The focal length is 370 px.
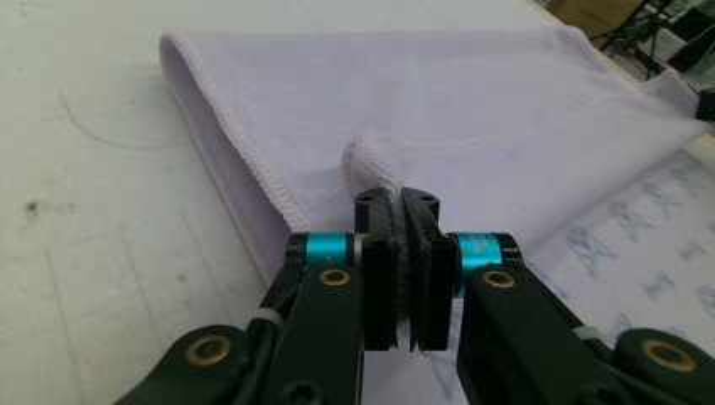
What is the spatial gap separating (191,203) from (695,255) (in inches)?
11.31

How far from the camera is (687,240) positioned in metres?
0.232

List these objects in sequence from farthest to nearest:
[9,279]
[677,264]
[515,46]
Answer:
[515,46]
[677,264]
[9,279]

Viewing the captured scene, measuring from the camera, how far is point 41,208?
0.117 meters

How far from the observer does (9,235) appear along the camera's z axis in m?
0.110

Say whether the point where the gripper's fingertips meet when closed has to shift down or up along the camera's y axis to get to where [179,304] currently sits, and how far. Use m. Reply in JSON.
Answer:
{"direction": "down", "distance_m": 0.024}

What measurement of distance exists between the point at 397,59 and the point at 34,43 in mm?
185

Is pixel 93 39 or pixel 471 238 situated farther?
pixel 93 39

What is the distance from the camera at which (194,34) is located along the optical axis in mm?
175

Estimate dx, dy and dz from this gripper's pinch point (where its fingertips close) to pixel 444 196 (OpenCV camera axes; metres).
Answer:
(0.031, -0.010, 0.059)

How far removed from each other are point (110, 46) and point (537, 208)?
0.733 feet

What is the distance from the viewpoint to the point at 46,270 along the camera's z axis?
0.107m

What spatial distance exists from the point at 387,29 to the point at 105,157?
21.1 centimetres

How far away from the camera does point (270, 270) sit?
0.119 m

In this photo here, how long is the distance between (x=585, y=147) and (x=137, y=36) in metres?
0.276

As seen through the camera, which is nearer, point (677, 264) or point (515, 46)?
point (677, 264)

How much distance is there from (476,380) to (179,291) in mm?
92

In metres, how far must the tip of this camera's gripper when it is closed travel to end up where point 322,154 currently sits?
0.067

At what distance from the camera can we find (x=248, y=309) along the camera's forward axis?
0.119 metres

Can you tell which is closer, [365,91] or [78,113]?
[78,113]

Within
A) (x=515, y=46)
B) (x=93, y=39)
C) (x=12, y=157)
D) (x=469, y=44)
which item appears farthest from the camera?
(x=515, y=46)

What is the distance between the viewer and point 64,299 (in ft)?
0.342

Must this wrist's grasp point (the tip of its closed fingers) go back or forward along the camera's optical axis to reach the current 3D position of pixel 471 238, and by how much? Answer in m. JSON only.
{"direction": "back", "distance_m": 0.029}

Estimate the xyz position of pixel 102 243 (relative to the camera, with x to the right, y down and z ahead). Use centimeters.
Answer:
(-8.2, 1.3, 11.7)

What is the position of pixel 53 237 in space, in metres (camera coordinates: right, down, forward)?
(-0.095, 0.011, 0.113)

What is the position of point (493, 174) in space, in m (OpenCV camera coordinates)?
(0.072, -0.015, 0.196)

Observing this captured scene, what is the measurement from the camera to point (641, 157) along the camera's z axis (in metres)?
0.263
